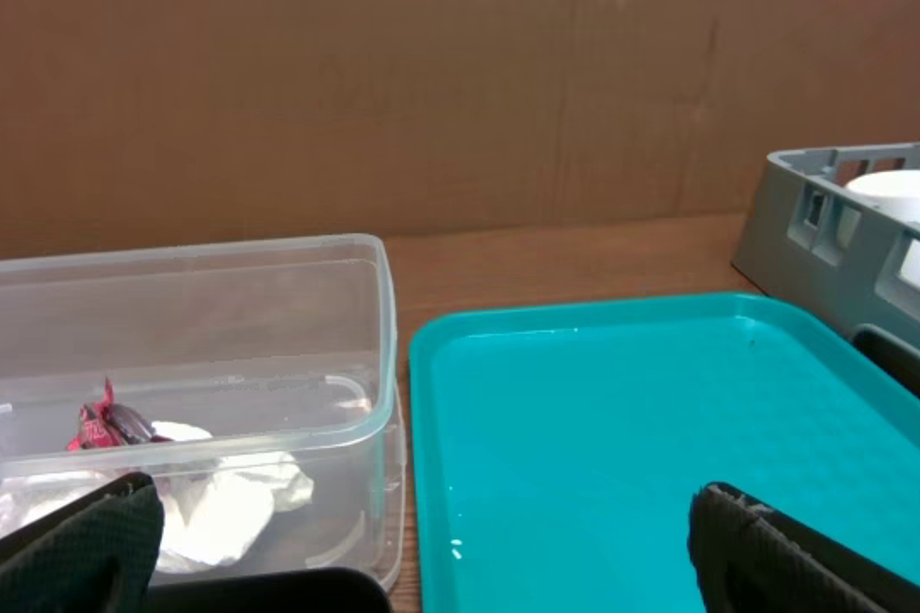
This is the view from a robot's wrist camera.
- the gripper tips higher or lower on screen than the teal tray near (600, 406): Lower.
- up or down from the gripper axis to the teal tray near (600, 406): Down.
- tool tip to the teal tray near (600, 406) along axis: 22.2 cm.
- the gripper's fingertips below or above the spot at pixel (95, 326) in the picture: Below.
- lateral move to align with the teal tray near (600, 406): 11.0 cm to the right.
